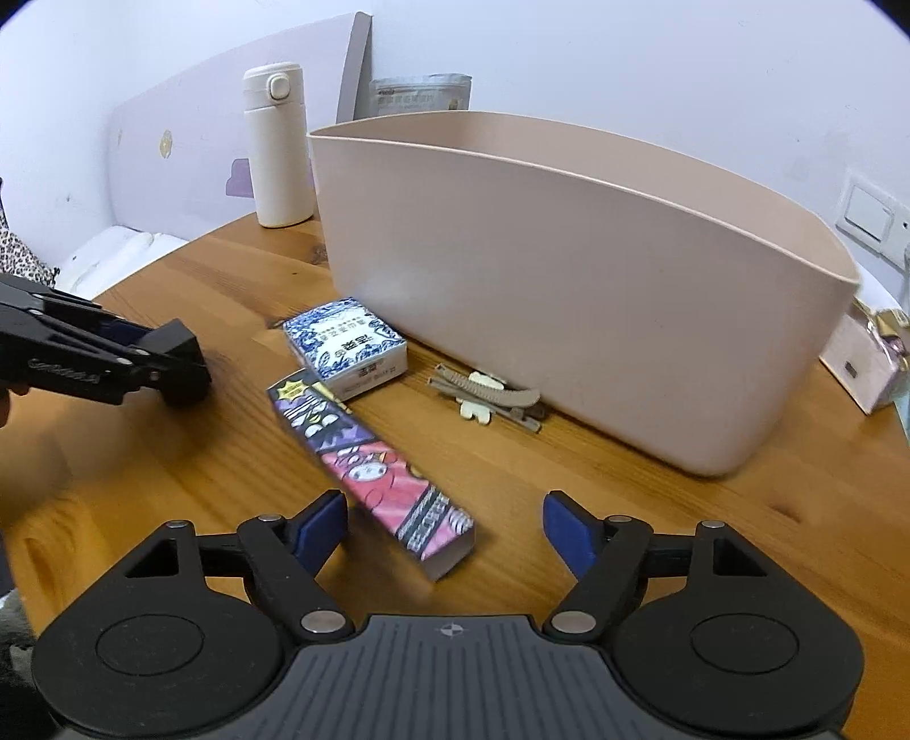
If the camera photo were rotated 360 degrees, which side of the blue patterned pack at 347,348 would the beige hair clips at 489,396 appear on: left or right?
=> right
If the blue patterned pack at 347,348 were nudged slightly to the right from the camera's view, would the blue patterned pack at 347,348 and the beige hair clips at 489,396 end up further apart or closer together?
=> closer together
